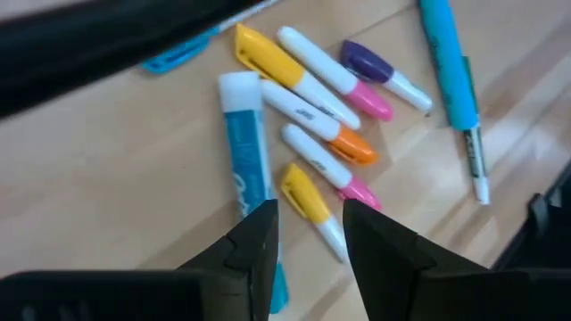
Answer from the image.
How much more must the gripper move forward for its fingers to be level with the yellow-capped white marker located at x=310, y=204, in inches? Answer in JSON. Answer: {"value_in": 1.8}
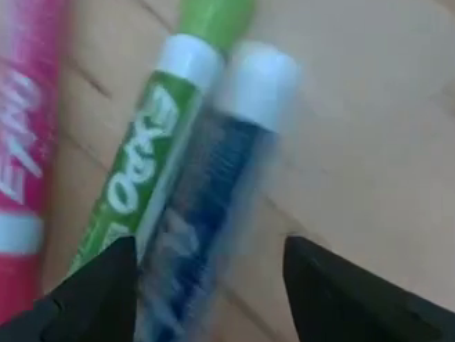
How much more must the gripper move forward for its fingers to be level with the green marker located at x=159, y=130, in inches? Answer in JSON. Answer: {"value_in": 0.5}
